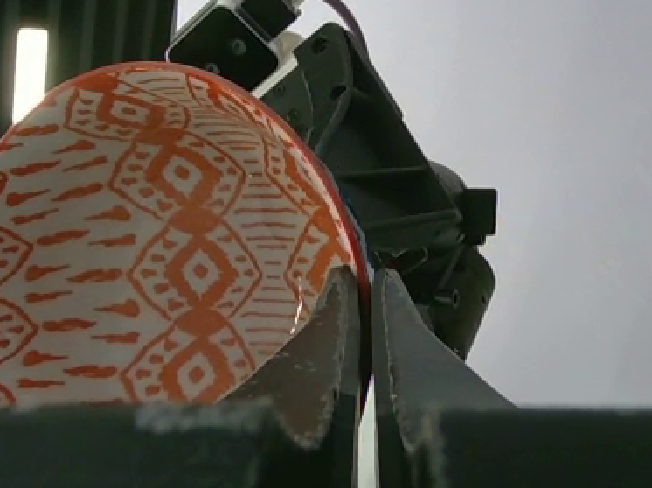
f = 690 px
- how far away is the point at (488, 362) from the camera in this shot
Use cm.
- 89.1 cm
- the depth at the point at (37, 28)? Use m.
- 2.088 m
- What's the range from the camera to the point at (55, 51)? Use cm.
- 220.6 cm
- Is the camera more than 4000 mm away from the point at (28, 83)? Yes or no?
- No
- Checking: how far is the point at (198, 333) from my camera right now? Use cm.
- 19.6 cm
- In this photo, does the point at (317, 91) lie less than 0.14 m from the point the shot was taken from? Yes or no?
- No
